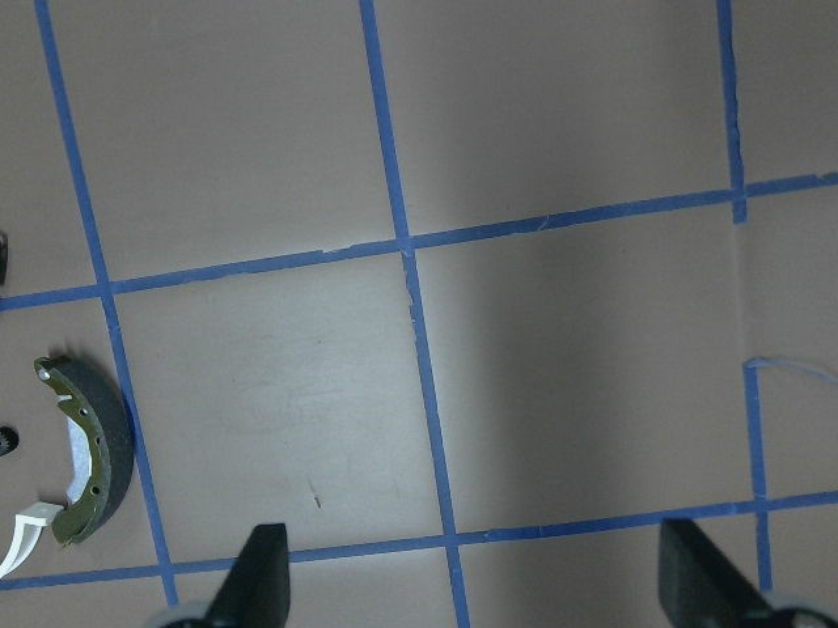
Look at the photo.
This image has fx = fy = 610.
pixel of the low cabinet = not in frame
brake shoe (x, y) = (92,459)
